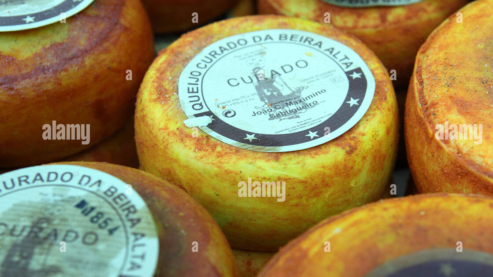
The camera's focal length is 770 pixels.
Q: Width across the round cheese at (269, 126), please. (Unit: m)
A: 0.148 metres
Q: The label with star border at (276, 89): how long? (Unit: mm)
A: 114 millimetres
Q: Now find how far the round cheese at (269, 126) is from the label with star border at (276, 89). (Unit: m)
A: 0.031 metres
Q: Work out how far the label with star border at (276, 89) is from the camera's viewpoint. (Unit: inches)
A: 17.5 inches
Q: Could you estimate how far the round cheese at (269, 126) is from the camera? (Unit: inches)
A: 16.8 inches
